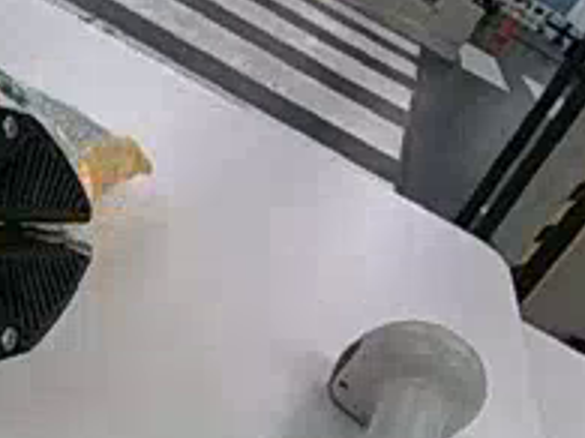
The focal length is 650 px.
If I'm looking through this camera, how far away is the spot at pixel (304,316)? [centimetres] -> 40.5 centimetres, roughly.
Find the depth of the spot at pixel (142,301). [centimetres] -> 35.1 centimetres, roughly.
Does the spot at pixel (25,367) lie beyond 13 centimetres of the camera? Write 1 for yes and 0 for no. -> 1
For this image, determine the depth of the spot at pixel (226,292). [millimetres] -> Depth: 390 millimetres.
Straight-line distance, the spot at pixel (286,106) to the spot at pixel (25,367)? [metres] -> Looks like 2.851 metres.
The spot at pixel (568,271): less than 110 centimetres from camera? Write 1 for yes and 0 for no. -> 0
